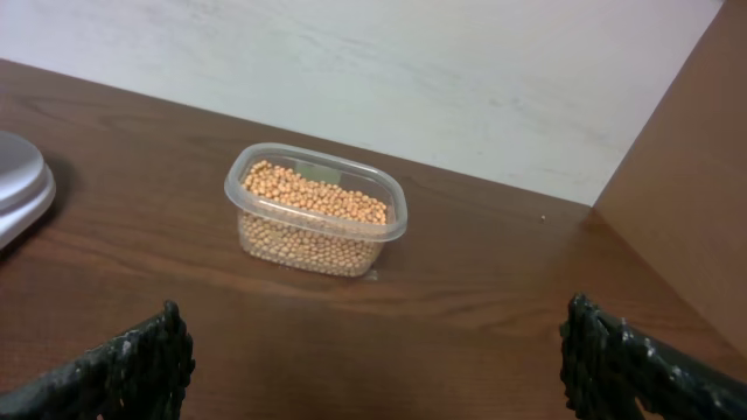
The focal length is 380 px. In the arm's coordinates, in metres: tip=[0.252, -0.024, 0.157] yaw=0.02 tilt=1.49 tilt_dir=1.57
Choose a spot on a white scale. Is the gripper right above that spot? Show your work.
White scale: at (27, 181)
Going straight down, the gripper lands: below the image
Error right in the image ≈ -0.243 m
Error up in the image ≈ 0.196 m
Image right, in the arm's axes = (cos(yaw), sin(yaw)) = (cos(0.02), sin(0.02)) = (1.000, 0.020)
Image up, in the arm's axes = (-sin(yaw), cos(yaw)) = (-0.020, 1.000)
Move = error right × image right + error up × image up = -0.243 × (1.000, 0.020) + 0.196 × (-0.020, 1.000) = (-0.247, 0.191) m
Target = tip + move = (0.252, -0.024) + (-0.247, 0.191) = (0.005, 0.167) m
Distance to move = √((-0.247)² + 0.191²) = 0.312 m
Lined up (within 0.02 m)? 0.312 ≥ 0.02, so no
